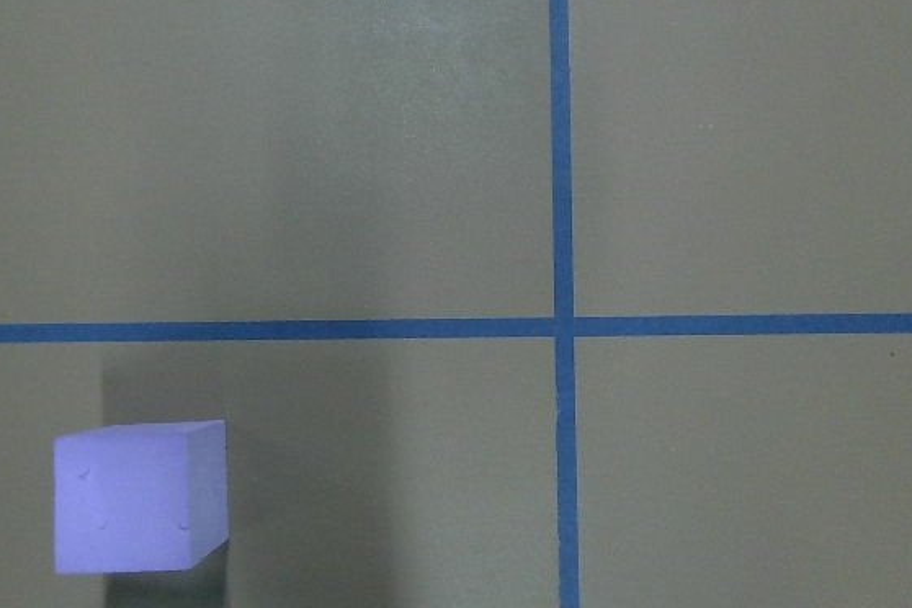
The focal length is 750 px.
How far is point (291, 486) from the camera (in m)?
0.390
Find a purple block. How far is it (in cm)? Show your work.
Position in the image: (139, 489)
Edge pixels: (55, 500), (227, 494)
Span in pixels = sqrt((227 - 55)**2 + (500 - 494)**2) = 172 px
Real span ~ 8.1 cm
Depth = focal length * real span / span in pixels = 750 * 8.1 / 172 = 35.3 cm
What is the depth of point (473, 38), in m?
0.401
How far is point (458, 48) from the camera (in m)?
0.401
